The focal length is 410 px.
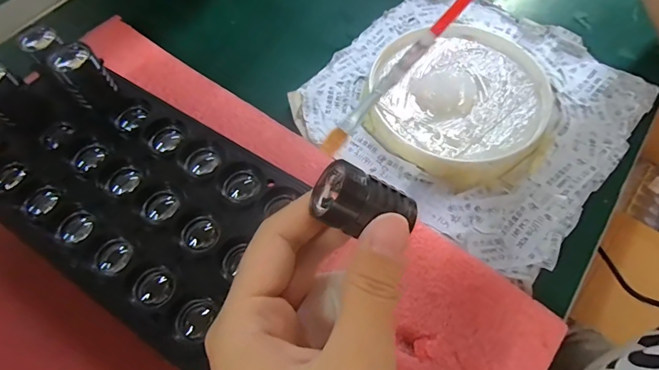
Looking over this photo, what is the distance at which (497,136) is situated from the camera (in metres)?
0.259

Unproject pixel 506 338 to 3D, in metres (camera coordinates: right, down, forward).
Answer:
(0.090, 0.078, 0.206)

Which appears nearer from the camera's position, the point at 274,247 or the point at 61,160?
the point at 274,247

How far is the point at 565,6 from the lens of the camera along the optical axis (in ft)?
1.106

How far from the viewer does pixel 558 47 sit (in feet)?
1.012

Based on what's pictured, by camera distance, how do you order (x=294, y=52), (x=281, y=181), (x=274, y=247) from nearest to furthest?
1. (x=274, y=247)
2. (x=281, y=181)
3. (x=294, y=52)

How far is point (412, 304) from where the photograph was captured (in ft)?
0.704

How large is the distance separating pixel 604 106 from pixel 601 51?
6.0cm

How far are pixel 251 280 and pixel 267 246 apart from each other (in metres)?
0.014

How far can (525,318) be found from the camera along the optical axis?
0.688ft

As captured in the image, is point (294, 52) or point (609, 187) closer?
point (609, 187)

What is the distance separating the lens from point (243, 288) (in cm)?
14.0

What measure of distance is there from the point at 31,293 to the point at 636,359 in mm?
376

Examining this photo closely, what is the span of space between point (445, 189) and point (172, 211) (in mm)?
160

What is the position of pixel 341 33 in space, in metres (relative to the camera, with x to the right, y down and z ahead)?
(0.009, -0.122, 0.327)

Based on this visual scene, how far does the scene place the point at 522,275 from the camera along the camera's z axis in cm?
22.4

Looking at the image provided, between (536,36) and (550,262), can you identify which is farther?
(536,36)

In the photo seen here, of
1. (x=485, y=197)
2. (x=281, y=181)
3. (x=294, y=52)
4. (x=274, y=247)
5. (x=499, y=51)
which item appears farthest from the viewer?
(x=294, y=52)

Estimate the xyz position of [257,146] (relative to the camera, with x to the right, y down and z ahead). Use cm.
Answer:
(-4.7, -2.5, 26.5)

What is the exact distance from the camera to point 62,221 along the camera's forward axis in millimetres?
202

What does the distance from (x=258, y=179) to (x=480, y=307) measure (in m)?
0.134

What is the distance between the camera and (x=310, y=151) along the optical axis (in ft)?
0.861

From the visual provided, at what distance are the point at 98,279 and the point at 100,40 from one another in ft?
0.710
